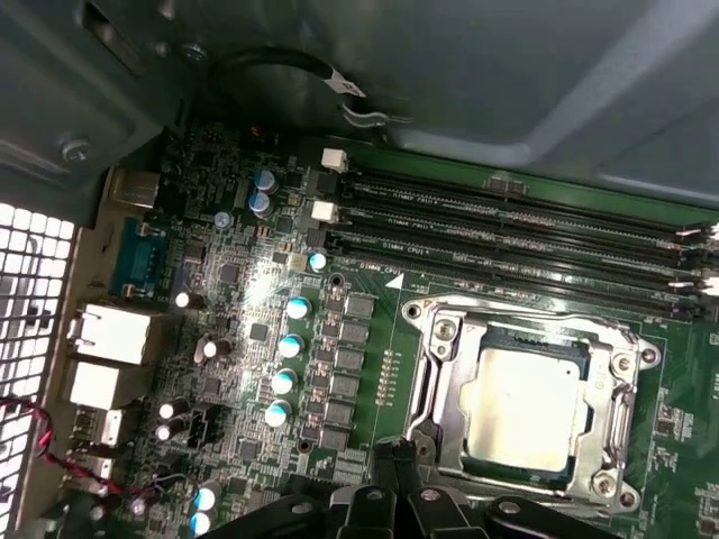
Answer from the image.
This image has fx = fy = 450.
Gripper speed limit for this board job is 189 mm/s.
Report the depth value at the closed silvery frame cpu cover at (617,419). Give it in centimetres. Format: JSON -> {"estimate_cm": 16.7}
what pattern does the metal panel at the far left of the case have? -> It has a grid of square ventilation holes.
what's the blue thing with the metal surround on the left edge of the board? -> It looks like a blue video-style port connector, probably VGA.
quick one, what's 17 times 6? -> It's 102.
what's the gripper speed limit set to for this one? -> The gripper speed limit is 189 mm/s.
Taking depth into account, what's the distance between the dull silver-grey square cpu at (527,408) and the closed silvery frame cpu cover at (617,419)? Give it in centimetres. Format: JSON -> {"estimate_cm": 3.5}
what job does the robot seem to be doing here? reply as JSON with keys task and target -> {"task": "working on a computer motherboard, likely around the processor socket", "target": "CPU socket area"}
